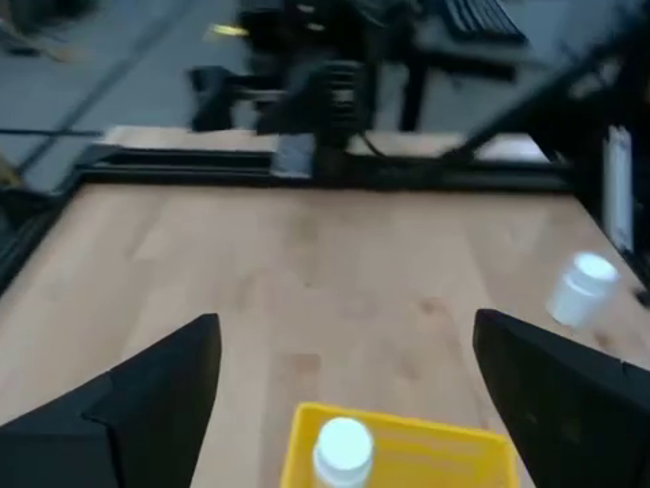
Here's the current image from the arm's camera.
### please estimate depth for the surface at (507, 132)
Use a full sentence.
From where the picture was taken, the surface at (507, 132) is about 0.598 m away.

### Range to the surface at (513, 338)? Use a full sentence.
The camera sees the surface at (513, 338) at a depth of 0.090 m.

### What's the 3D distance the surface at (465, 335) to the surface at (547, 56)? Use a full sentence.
The vector from the surface at (465, 335) to the surface at (547, 56) has a length of 0.684 m.

